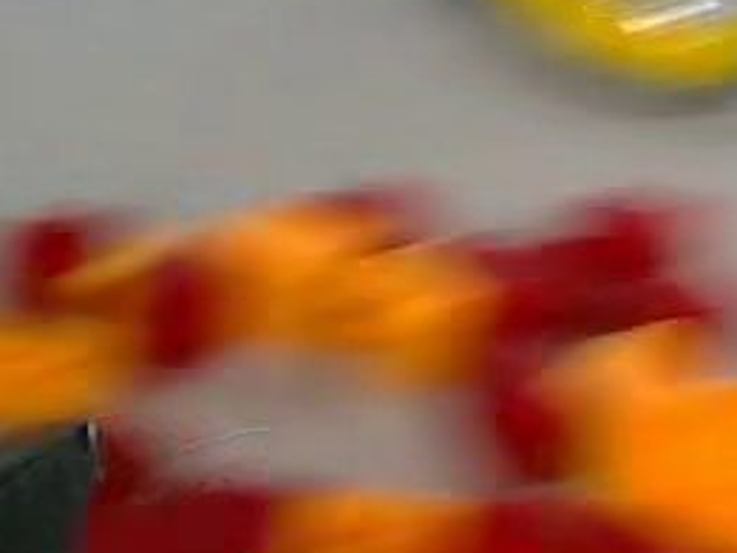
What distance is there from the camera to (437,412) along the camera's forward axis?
293 mm

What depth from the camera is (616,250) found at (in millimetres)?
343

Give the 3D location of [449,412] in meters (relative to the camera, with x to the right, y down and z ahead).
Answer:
(0.022, 0.036, 0.294)

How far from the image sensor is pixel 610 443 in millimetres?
255

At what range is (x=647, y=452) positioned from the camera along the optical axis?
0.250 meters

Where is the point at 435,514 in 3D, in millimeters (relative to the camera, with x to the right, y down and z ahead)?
(15, 51, 237)

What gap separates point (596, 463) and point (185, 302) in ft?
0.385

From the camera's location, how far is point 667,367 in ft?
0.908

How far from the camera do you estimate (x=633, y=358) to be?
0.277 m

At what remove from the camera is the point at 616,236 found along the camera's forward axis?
0.347 m

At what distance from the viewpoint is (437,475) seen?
27.0 cm

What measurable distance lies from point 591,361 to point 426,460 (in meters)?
0.049

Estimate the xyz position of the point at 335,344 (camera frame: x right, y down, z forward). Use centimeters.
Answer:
(-0.9, 1.9, 31.1)

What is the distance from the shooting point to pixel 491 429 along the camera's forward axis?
11.12 inches
